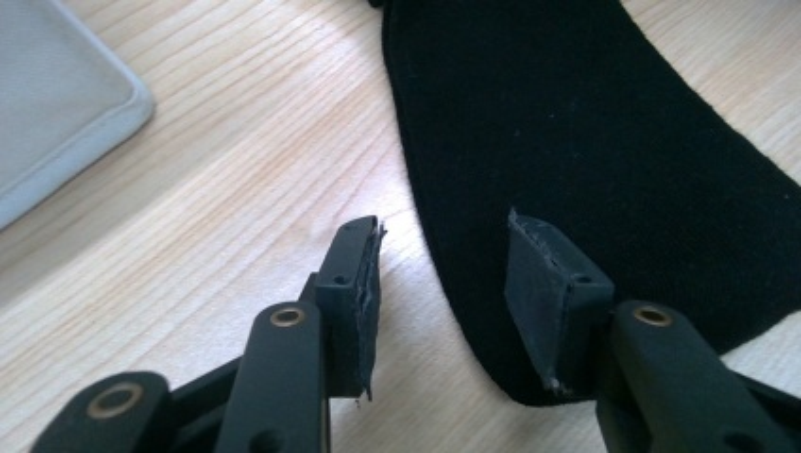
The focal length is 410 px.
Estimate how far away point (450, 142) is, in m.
0.13
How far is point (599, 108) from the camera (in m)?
0.13
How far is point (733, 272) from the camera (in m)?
0.11
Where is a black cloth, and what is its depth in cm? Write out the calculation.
Location: (558, 127)
Edge pixels: (421, 218), (724, 123)
Apparent size = sqrt((724 - 421)**2 + (218 - 123)**2) = 318 px
True size ~ 10.2 cm
Depth = focal length * true size / apparent size = 410 * 10.2 / 318 = 13.2 cm
